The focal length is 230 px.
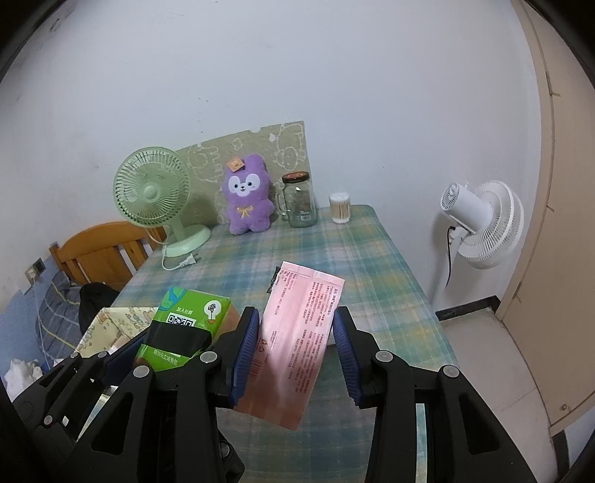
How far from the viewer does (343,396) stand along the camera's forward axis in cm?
23.5

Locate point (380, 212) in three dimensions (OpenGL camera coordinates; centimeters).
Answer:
(28.1, 14.4, -71.8)

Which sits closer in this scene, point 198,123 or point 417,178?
point 198,123

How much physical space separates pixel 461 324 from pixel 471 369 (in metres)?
0.295

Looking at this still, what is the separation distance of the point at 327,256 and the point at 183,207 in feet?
1.289

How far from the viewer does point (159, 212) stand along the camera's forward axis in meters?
0.507

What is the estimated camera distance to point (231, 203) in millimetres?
618

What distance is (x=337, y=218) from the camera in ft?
2.000

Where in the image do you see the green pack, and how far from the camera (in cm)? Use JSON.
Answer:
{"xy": [186, 327], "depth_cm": 11.3}

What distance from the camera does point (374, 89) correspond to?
0.508 metres

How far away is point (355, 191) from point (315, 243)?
264mm

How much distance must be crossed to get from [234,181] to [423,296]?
54.5 cm

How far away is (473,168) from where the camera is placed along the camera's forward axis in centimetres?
60.5

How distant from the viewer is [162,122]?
549 mm

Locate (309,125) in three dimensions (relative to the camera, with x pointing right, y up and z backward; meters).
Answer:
(0.039, 0.371, -0.581)

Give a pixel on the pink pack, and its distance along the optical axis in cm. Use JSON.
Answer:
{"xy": [301, 334], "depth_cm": 11.6}

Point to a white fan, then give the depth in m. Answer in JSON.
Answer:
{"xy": [479, 223], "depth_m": 0.507}

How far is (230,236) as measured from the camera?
655 millimetres

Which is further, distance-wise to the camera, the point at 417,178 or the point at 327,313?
the point at 417,178

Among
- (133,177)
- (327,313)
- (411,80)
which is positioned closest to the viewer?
(327,313)
